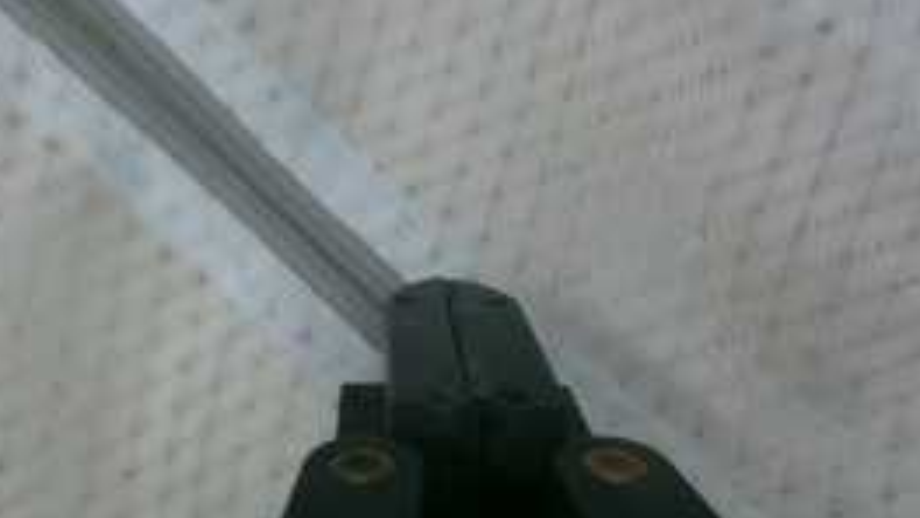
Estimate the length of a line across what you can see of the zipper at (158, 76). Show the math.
Actual size ≈ 1.4 cm
Endpoints: (124, 113), (177, 56)
Size in the image = sqrt((177 - 124)^2 + (113 - 56)^2) = 78 px
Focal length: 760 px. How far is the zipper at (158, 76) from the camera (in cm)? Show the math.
Distance = focal length * actual size / size in the image = 760 * 1.4 / 78 = 13.6 cm
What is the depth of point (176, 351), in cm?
12.6
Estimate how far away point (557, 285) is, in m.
0.118
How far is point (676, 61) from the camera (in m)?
0.118
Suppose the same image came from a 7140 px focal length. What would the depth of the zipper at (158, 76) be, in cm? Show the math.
Distance = focal length * actual size / size in the image = 7140 * 1.4 / 78 = 128.2 cm
